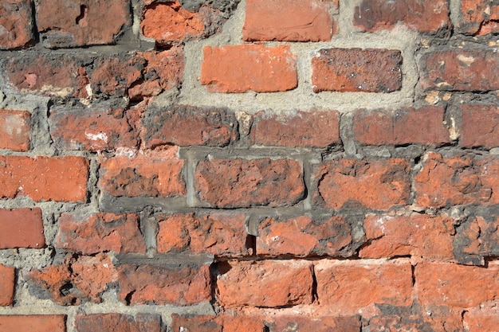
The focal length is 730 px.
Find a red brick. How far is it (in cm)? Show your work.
Location: (249, 182)
Opposite edges: (194, 181), (303, 183)
Apparent size = sqrt((303 - 194)^2 + (183 - 181)^2) = 109 px
Real size ≈ 15.0 cm
Distance from the camera = focal length * real size / apparent size = 730 * 15.0 / 109 = 100.5 cm
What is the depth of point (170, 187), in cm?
101.2
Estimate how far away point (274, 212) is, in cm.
100.9
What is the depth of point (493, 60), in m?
0.991
